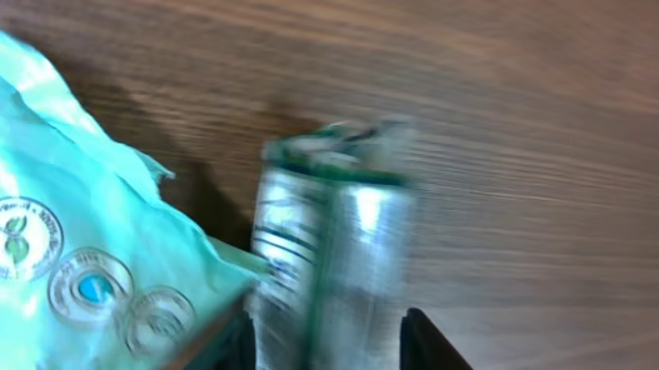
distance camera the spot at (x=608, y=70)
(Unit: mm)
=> 179 mm
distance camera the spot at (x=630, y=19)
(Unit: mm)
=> 180 mm
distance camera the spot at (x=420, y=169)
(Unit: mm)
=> 144 mm
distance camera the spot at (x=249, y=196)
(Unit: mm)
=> 120 mm
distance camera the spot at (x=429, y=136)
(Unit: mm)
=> 143 mm
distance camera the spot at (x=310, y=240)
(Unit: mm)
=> 98 mm
